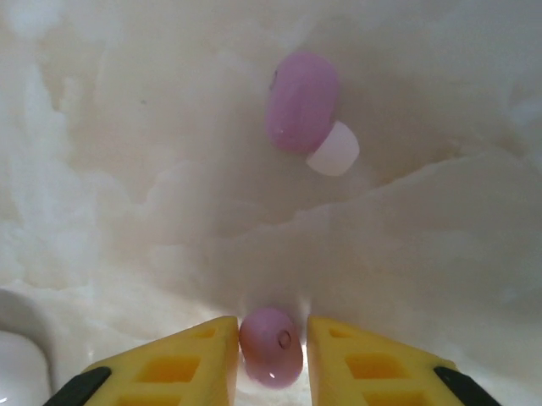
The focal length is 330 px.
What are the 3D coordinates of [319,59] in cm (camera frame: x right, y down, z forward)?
(1.0, -3.0, 6.8)

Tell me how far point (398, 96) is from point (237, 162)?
1.68 inches

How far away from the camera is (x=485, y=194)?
76mm

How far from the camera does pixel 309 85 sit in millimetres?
67

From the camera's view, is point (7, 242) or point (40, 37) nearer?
point (40, 37)

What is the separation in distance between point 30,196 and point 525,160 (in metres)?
0.141

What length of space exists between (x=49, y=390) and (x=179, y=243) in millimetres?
84

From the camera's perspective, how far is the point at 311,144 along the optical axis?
72mm

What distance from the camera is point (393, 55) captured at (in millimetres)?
74

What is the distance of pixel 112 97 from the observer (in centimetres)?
9.4

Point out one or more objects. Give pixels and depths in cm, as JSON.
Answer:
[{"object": "pale purple earbud", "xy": [271, 347], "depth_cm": 8.7}, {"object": "marbled tabletop", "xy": [127, 211], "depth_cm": 10.1}]

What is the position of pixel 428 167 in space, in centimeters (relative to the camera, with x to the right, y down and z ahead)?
(3.7, -0.9, 7.8)

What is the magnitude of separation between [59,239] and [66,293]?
0.020m

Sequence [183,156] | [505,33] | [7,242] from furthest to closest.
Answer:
[7,242], [183,156], [505,33]

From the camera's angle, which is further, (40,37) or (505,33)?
(40,37)

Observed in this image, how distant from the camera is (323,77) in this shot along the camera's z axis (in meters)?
0.068

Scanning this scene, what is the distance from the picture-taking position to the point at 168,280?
0.103 m

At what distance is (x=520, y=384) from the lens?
8.4 centimetres
